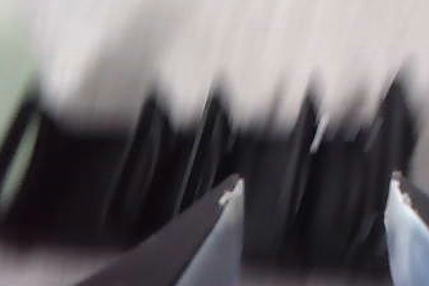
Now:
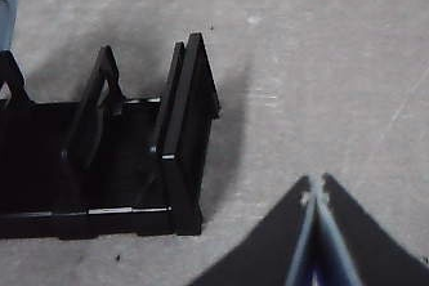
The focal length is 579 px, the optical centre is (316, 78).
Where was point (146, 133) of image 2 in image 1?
[348, 167]
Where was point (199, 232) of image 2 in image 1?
out of view
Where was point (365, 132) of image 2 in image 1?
out of view
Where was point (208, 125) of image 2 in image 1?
[409, 160]
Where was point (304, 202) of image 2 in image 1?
on the gripper
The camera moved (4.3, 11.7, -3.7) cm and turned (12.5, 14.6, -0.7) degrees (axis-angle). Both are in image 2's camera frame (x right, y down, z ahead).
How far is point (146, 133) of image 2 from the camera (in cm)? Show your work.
Same point in image 1: (348, 167)
Lens distortion: small
Corrected for the turn = (348, 167) rotated by (-12.5, -14.6, 0.7) degrees = (194, 306)
Disparity in y = 306 - 133 = 173 px
Pixels from centre = 306 - 78 = 228 px
Depth = (focal length · move down - pixels from centre · move ahead) / disparity = (579 · 11.7 - 228 · (-3.7)) / 173 = (6774.3 - (-843.6)) / 173 = 7617.9 / 173 = 44.0 cm
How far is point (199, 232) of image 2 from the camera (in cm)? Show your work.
Same point in image 1: out of view, so can't triangulate
Depth ≈ 38.2 cm
